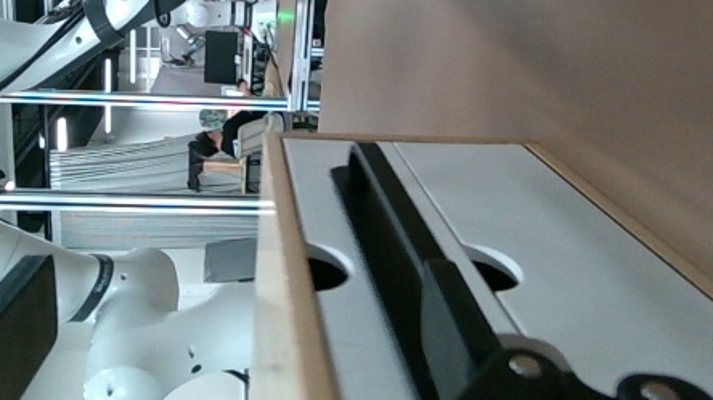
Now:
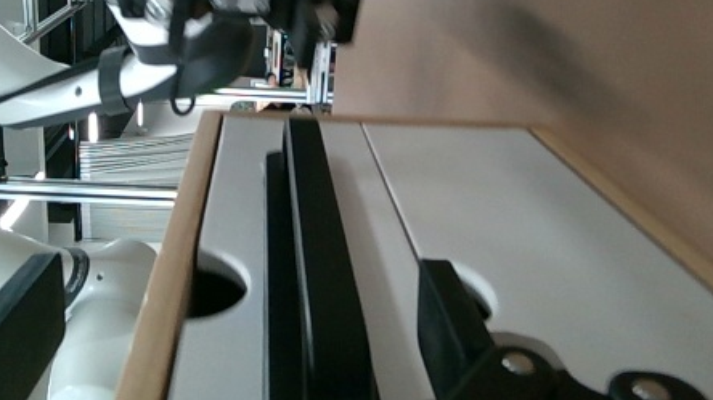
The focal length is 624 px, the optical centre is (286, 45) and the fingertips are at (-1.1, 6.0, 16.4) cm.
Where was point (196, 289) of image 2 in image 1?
[312, 271]
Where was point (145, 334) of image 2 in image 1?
[291, 297]
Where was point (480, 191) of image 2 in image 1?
[498, 197]
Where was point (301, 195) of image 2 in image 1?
[389, 198]
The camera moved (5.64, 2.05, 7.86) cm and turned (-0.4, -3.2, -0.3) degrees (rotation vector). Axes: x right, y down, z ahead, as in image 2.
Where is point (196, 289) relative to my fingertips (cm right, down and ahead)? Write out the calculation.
Same point in image 1: (312, 271)
Lens distortion: small
Corrected for the turn = (312, 271) rotated by (0.4, 3.2, 0.3) degrees = (346, 267)
Parallax in x = 346 − 196 = 150 px
Pixels from centre = 346 − 286 = 60 px
Depth = (focal length × move right − pixels from centre × move ahead) / parallax = (624 × 5.64 − 60 × 7.86) / 150 = (3519.36 − 471.6) / 150 = 3047.76 / 150 = 20.3 cm
Right of the camera = (x − centre x) × depth / focal length = (196 − 286) × 20.3 / 624 = -2.9 cm
Down from the camera = (y − centre y) × depth / focal length = (289 − 45) × 20.3 / 624 = 7.9 cm
Offset = (right, down, depth) − fingertips = (-2.9, 7.9, 20.3) − (-1.1, 6.0, 16.4) = (-1.8, 1.9, 3.9) cm
Would the fingertips close on that exact spot? no
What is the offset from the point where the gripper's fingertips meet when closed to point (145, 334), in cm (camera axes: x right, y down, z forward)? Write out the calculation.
Same point in image 1: (291, 297)
Lens distortion: small
Corrected for the turn = (291, 297) rotated by (0.4, 3.2, 0.3) degrees = (325, 293)
Parallax in x = 325 − 145 = 180 px
Pixels from centre = 325 − 286 = 39 px
Depth = (focal length × move right − pixels from centre × move ahead) / parallax = (624 × 5.64 − 39 × 7.86) / 180 = (3519.36 − 306.54) / 180 = 3212.82 / 180 = 17.8 cm
Right of the camera = (x − centre x) × depth / focal length = (145 − 286) × 17.8 / 624 = -4.0 cm
Down from the camera = (y − centre y) × depth / focal length = (334 − 45) × 17.8 / 624 = 8.2 cm
Offset = (right, down, depth) − fingertips = (-4.0, 8.2, 17.8) − (-1.1, 6.0, 16.4) = (-2.9, 2.2, 1.4) cm
Would the fingertips close on that exact spot? no
